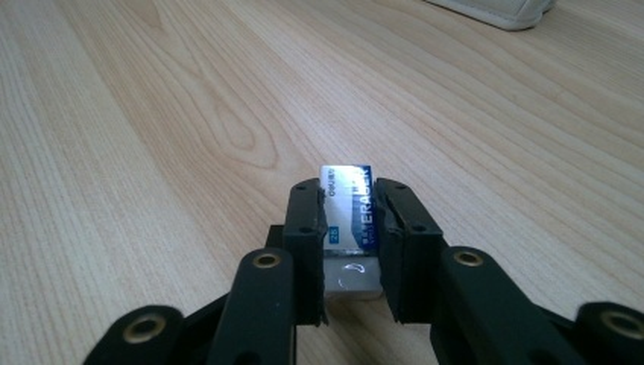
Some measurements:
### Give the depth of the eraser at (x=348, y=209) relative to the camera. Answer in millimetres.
~87 mm.

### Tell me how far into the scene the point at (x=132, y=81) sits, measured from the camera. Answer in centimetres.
~15.8 cm.

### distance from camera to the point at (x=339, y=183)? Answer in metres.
~0.091 m.

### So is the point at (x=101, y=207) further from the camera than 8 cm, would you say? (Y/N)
Y.

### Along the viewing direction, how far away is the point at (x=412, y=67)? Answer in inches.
~6.2 in.

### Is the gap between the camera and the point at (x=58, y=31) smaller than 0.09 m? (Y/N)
N.

